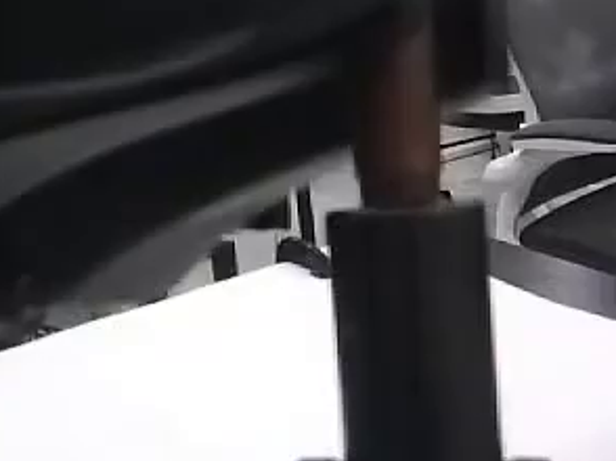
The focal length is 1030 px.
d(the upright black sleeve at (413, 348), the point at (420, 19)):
4 centimeters
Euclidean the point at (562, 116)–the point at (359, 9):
170 centimeters
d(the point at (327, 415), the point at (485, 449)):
50 centimeters
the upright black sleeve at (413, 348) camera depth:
11 centimeters
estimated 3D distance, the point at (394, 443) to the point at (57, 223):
4 centimeters
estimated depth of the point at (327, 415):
60 centimeters
